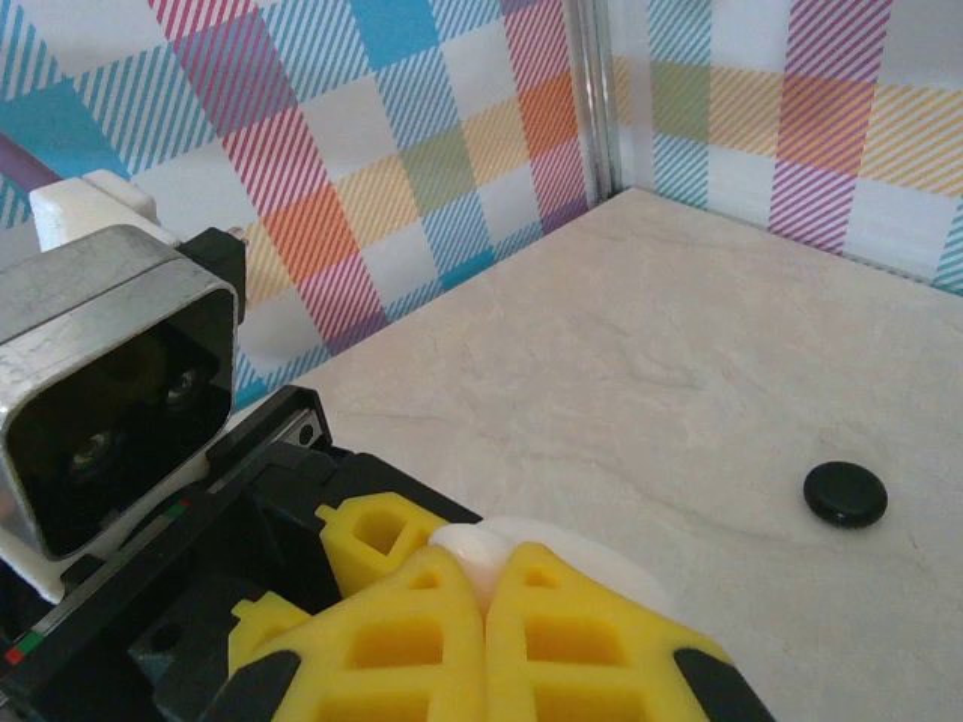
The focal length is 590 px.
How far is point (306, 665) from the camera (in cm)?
6.1
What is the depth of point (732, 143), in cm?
66.4
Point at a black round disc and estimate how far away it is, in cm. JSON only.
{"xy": [844, 492], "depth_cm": 39.5}
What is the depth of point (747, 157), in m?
0.656
